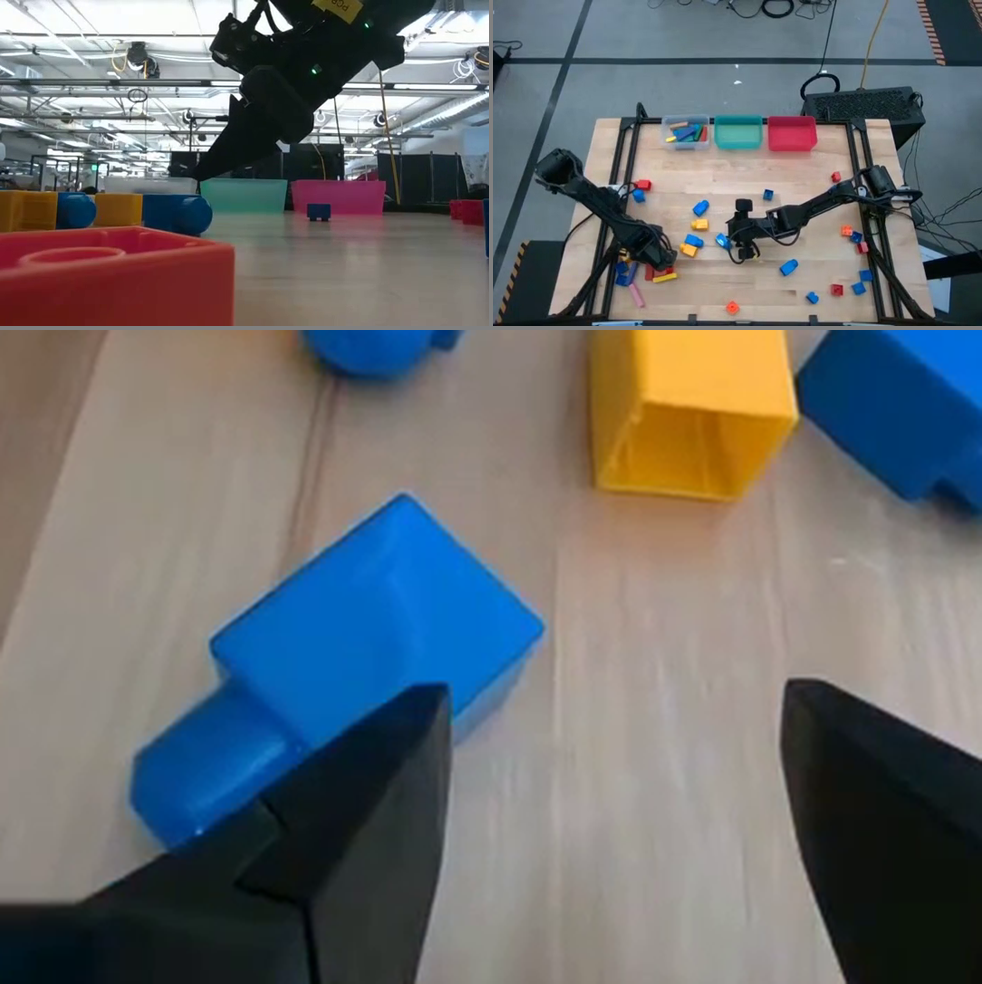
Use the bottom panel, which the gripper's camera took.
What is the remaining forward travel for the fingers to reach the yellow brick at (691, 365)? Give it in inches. About 2.8 in.
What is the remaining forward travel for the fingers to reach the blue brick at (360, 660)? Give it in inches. About 0.8 in.
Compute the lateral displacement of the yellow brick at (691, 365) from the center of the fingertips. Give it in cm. Best guess: 1.9 cm right.
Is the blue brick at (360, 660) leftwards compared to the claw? Yep
